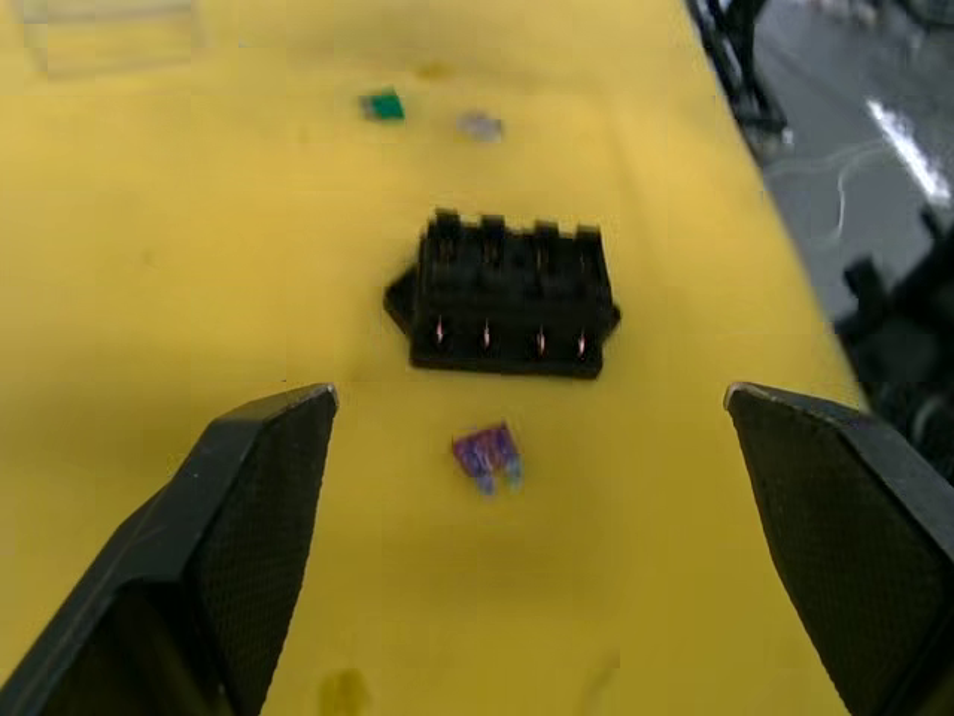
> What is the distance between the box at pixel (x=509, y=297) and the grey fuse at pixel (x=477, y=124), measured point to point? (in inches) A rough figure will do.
Roughly 5 in.
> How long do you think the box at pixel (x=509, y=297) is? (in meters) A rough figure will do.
Around 0.08 m long.
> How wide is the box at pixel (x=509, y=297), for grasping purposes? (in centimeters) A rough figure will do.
Something like 5 cm.
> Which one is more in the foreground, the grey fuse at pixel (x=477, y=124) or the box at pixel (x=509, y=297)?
Closer: the box
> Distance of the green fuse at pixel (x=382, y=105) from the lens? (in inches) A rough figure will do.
Close to 11 in.
